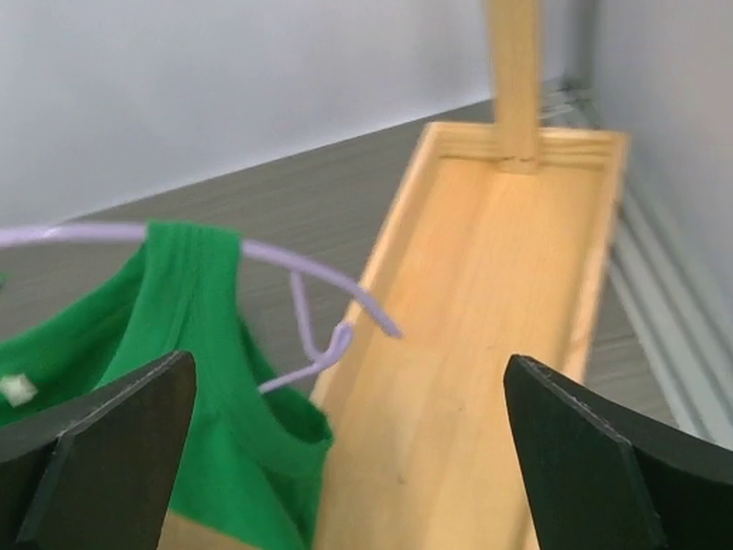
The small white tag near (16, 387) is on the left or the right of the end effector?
left
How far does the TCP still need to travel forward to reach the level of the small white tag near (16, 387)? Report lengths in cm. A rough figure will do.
6 centimetres
